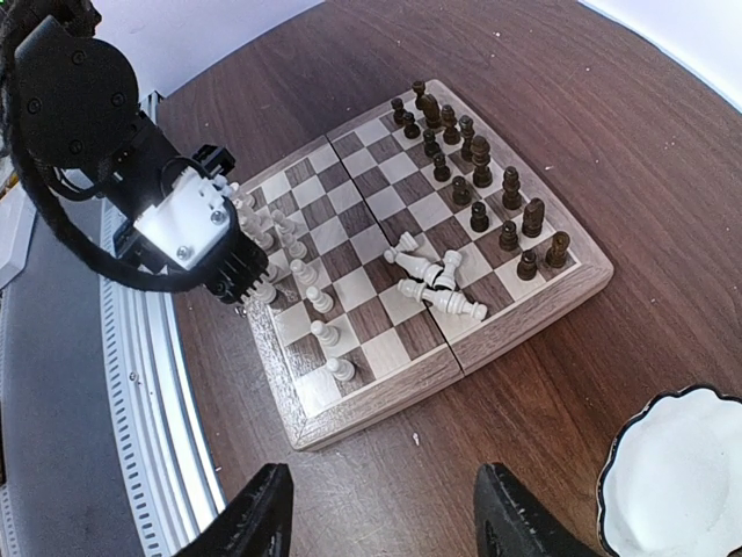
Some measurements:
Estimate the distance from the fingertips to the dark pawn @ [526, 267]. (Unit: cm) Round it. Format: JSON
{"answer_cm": 22}
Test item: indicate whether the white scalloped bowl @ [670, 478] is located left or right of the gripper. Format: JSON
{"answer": "right"}
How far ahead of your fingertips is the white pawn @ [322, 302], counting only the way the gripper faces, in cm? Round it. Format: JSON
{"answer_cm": 21}
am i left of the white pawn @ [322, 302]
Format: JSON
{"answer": false}
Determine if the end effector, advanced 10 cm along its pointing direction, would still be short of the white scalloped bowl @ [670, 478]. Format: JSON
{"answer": false}
